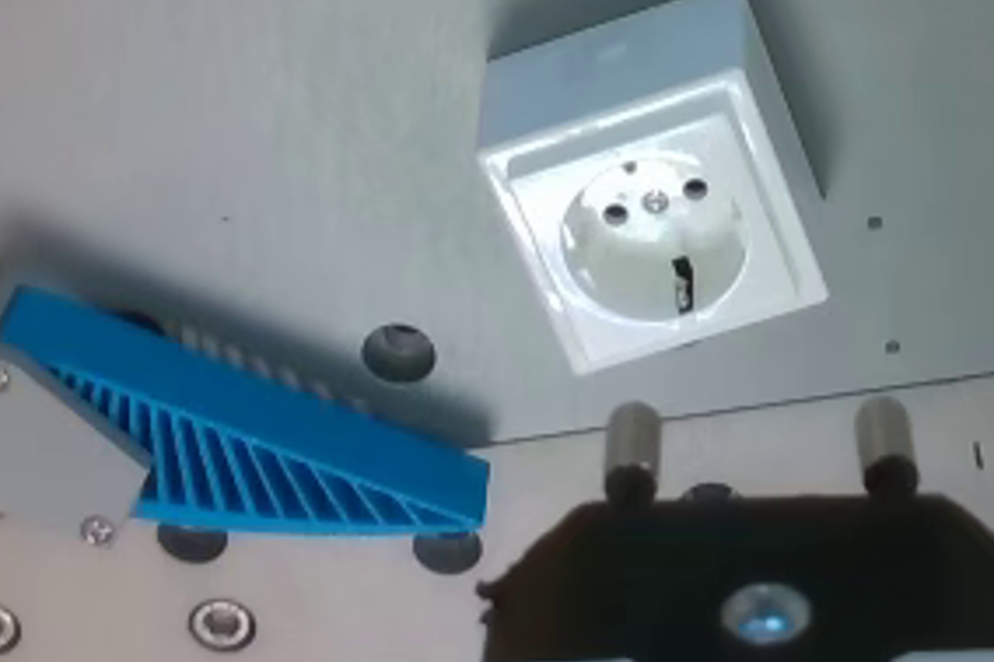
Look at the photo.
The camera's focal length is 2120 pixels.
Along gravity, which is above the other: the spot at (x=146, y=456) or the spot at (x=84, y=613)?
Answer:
The spot at (x=146, y=456)
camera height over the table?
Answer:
17.3 inches
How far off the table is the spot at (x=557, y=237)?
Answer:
1.9 inches
